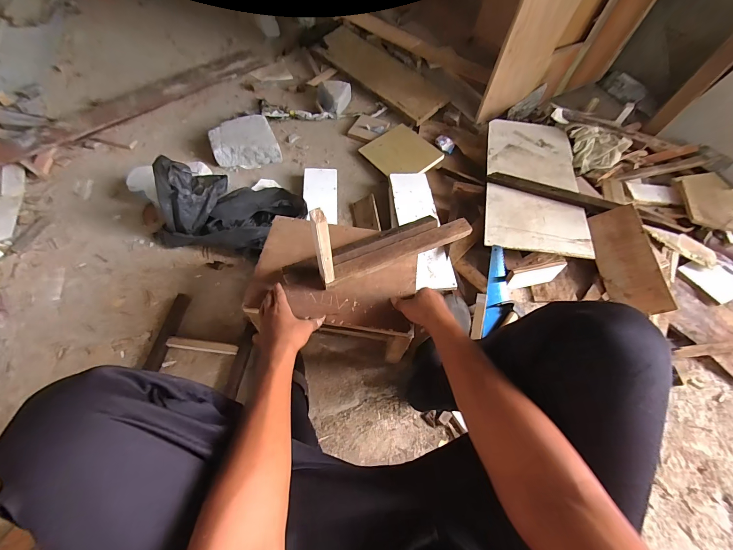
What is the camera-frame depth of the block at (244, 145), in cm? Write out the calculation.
Opposite edges: (212, 152), (275, 136)
True span across the view ≈ 21.6 cm
Span in pixels = √((275 - 212)² + (152 - 136)²) = 65 px
Focal length ≈ 320 px
Depth = focal length × true span / span in pixels = 320 × 21.6 / 65 = 106.3 cm
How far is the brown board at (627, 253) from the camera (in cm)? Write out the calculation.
Opposite edges: (607, 211), (648, 316)
True span across the view ≈ 29.3 cm
Span in pixels = √((648 - 607)² + (316 - 211)²) = 113 px
Depth = focal length × true span / span in pixels = 320 × 29.3 / 113 = 83.0 cm
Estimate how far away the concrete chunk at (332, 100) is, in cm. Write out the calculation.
Opposite edges: (335, 80), (335, 116)
True span across the view ≈ 13.6 cm
Span in pixels = 116 - 80 = 36 px
Depth = focal length × true span / span in pixels = 320 × 13.6 / 36 = 120.9 cm
